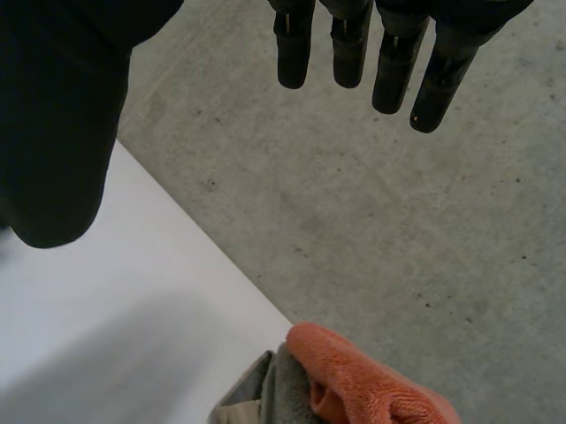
The camera depth at the surface at (539, 242) is 58.8cm.
The surface at (372, 198) appears at a camera distance of 62.0cm.
Straight-line distance, the surface at (232, 253) to the surface at (193, 118): 26.4cm.
The segment joining the surface at (510, 147) and the surface at (149, 94) has a length of 65.3cm.
